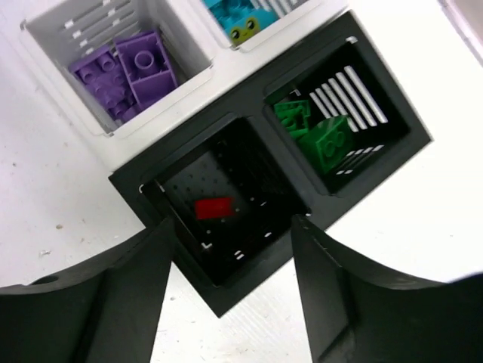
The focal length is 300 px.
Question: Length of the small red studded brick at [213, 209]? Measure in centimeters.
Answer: It's 3.5 centimeters long.

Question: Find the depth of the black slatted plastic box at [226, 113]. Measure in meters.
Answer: 0.181 meters or so.

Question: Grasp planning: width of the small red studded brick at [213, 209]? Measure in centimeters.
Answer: Probably around 1.9 centimeters.

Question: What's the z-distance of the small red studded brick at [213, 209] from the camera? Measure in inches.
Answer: About 11.1 inches.

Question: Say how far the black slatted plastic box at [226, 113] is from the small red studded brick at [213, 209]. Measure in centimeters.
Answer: Straight line: 12.2 centimeters.

